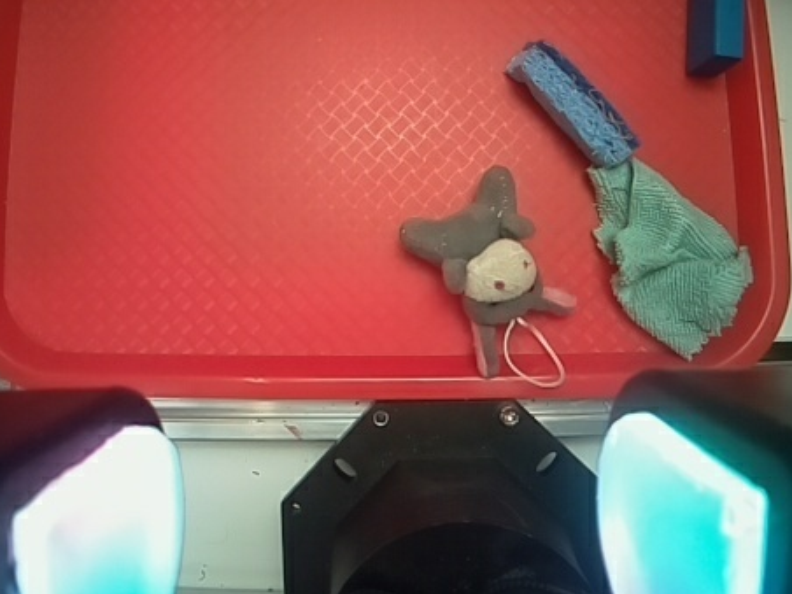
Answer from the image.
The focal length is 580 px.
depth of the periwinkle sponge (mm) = 281
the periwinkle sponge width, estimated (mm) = 25
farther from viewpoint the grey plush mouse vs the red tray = red tray
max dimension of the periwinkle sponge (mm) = 75
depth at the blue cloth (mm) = 276
